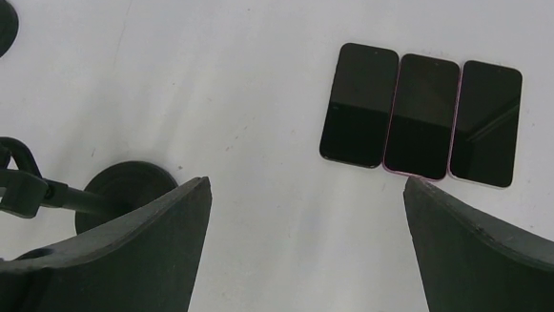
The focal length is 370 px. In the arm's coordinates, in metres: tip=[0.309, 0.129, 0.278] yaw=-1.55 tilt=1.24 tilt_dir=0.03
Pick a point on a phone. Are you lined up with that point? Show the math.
Phone: pixel (357, 121)
Going straight down, the gripper lands at: (316, 242)
Error right in the image: about 0.048 m
Error up in the image: about 0.132 m
Image right, in the arm's axes = (cos(yaw), sin(yaw)) = (cos(-1.55), sin(-1.55)) = (0.021, -1.000)
Image up, in the arm's axes = (-sin(yaw), cos(yaw)) = (1.000, 0.021)
Move = error right * image right + error up * image up = 0.048 * (0.021, -1.000) + 0.132 * (1.000, 0.021) = (0.133, -0.045) m
New position = tip + move = (0.309, 0.129) + (0.133, -0.045) = (0.442, 0.084) m
Length of the move = sqrt(0.133^2 + (-0.045)^2) = 0.140 m
Lined up (within 0.02 m)? 0.140 >= 0.02, so no
